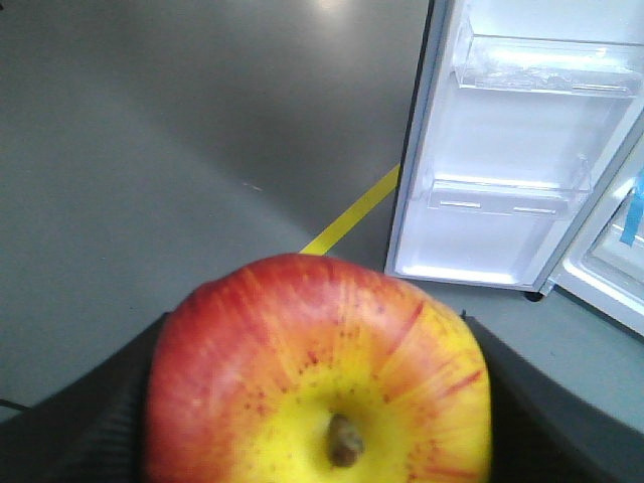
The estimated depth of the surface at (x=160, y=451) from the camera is 0.09 m.
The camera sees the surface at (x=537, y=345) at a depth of 1.21 m.
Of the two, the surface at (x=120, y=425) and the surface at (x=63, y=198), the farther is the surface at (x=63, y=198).
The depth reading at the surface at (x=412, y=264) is 1.20 m.
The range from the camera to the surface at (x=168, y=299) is 1.30 m.
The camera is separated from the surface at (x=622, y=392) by 1.13 m.
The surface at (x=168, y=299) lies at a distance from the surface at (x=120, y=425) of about 1.28 m.
